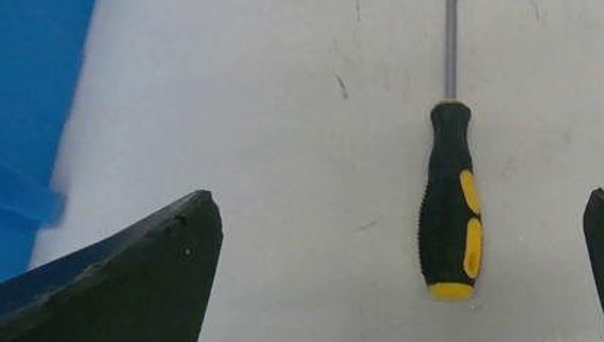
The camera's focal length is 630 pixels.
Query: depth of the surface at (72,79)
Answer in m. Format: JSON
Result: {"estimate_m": 0.329}
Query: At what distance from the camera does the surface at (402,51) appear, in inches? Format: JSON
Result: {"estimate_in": 11.6}
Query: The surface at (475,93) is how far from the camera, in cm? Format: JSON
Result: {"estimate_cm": 27.8}
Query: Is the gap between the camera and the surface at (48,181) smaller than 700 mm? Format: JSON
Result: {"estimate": true}
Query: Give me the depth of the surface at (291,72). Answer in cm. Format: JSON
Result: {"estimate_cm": 30.5}
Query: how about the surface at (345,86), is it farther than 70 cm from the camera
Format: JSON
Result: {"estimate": false}
